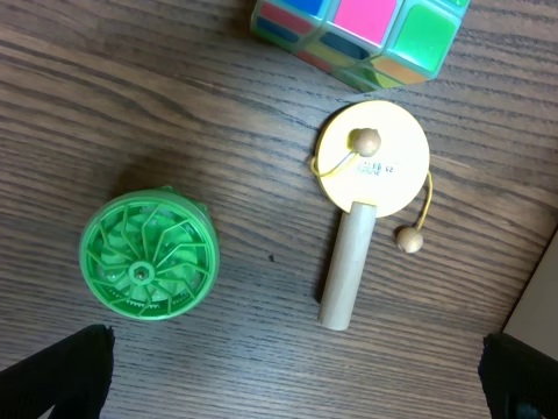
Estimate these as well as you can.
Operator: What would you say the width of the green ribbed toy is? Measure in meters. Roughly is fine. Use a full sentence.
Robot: The real width of the green ribbed toy is roughly 0.05 m.
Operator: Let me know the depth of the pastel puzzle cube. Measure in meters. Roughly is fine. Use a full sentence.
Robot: The distance from the camera to the pastel puzzle cube is 0.10 m.
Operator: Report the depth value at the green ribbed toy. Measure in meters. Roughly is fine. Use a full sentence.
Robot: Measured from the camera, the green ribbed toy is 0.14 m away.
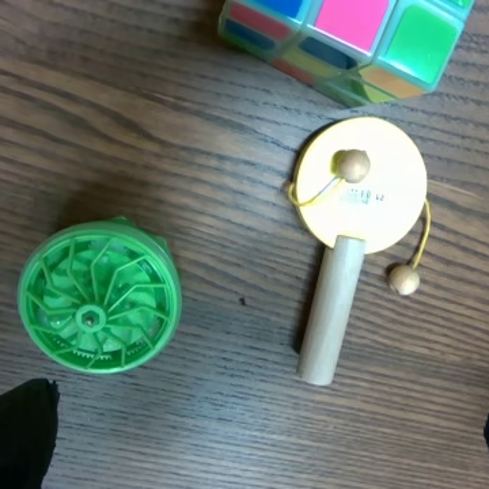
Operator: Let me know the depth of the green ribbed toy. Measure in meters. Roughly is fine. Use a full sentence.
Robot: The distance from the camera to the green ribbed toy is 0.14 m.
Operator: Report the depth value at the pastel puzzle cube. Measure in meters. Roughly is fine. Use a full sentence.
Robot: Measured from the camera, the pastel puzzle cube is 0.10 m away.
